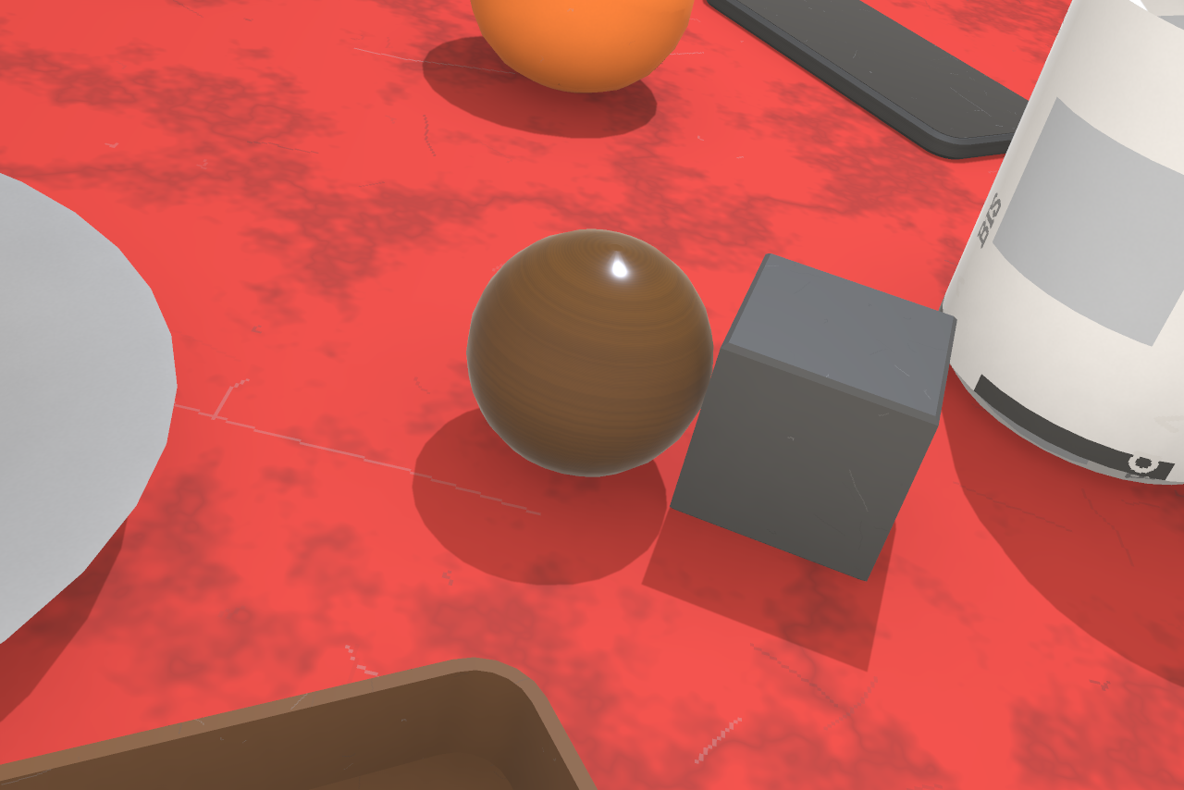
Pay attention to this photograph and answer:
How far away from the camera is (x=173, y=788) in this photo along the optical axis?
17.8 centimetres

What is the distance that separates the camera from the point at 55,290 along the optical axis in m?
0.261

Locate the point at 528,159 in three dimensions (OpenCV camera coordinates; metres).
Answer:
(-0.019, -0.071, 0.385)

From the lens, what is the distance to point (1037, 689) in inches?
9.71

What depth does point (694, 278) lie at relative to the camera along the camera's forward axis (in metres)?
0.347

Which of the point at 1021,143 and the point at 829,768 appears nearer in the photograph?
the point at 829,768

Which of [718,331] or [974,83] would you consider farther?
[974,83]

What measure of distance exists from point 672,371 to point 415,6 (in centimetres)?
27.2

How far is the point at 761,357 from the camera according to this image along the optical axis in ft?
0.793

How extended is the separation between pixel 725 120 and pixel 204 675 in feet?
0.954

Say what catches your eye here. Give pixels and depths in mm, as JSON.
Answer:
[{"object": "ball", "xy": [589, 352], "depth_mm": 237}]

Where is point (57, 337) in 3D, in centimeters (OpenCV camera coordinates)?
(-10.5, -1.1, 25.1)

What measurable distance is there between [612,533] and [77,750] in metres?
0.116

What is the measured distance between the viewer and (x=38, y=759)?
0.165 metres

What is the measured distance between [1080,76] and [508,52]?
0.189 meters

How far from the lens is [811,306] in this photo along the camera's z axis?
26.0 cm

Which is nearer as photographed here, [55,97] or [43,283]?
[43,283]

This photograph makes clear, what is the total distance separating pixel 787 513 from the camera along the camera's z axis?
0.257m
